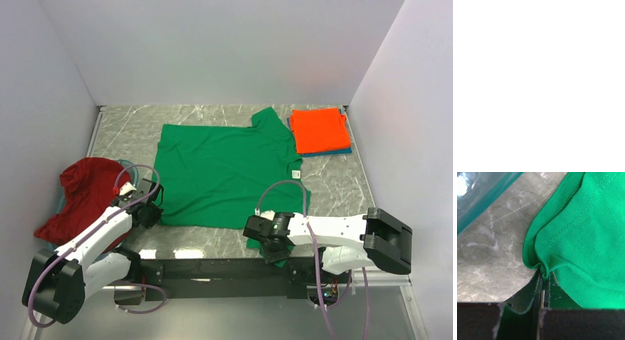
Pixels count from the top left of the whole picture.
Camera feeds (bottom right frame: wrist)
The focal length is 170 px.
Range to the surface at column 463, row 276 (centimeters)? 15.8 cm or so.
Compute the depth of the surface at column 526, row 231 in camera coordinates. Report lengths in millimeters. That's 145 mm.
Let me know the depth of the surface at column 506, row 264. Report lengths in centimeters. Around 15.8 cm.
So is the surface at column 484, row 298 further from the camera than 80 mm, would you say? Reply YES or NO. YES
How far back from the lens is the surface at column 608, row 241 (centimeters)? Maybe 16.0 cm.
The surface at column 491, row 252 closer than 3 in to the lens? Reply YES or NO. NO
